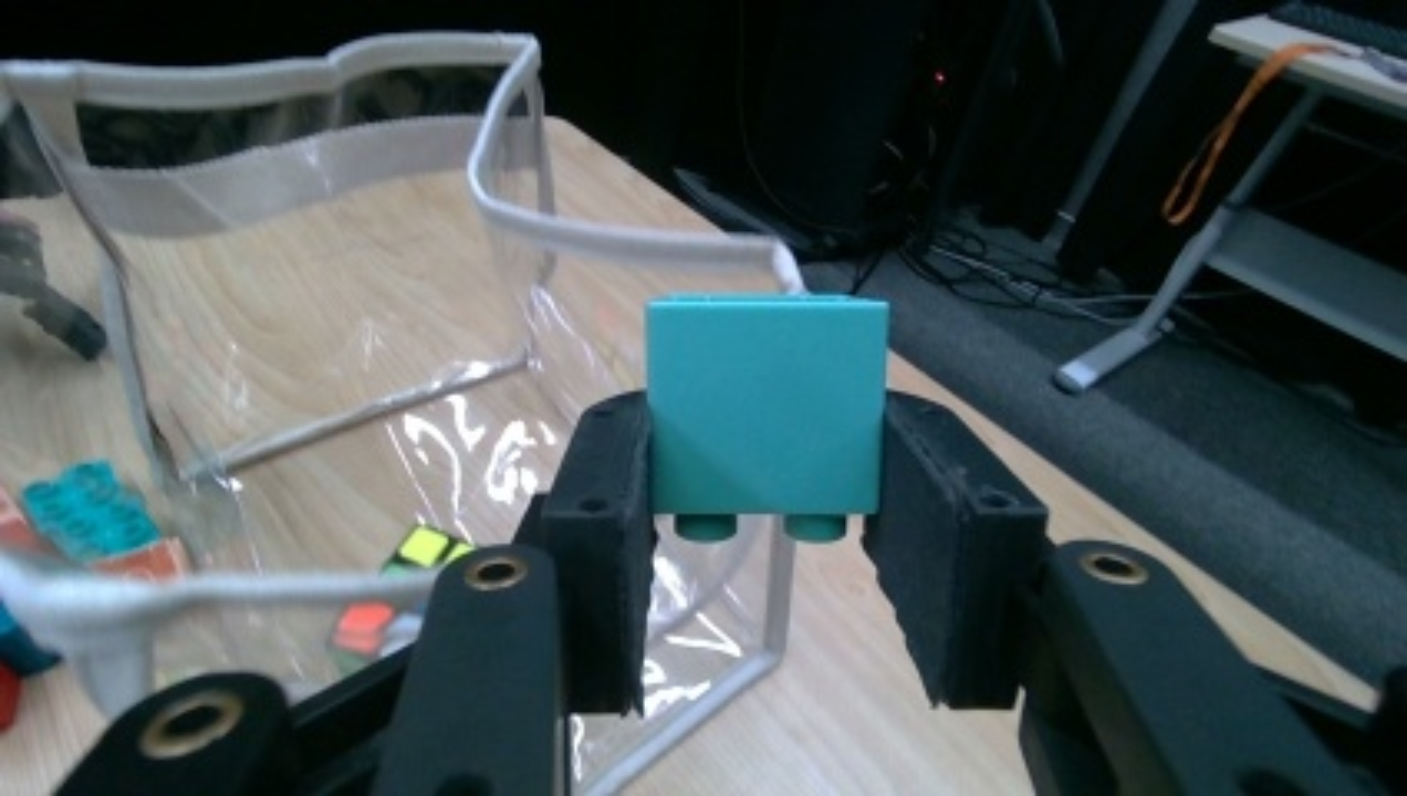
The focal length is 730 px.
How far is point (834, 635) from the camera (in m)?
0.349
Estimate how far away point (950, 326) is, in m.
1.699
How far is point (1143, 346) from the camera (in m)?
1.710
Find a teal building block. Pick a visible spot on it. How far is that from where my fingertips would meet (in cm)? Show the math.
Where the fingertips would meet: at (759, 440), depth ≈ 11.2 cm
Teal building block: at (764, 363), depth ≈ 9.3 cm
Forward = object depth - fingertip depth = 9.3 - 11.2 = -1.9 cm
Right of the fingertips ≈ -0.1 cm
Down from the fingertips ≈ -1.1 cm
Straight-line distance = √(forward² + right² + down²) = √((-1.9)² + (-0.1)² + (-1.1)²) = 2.2 cm
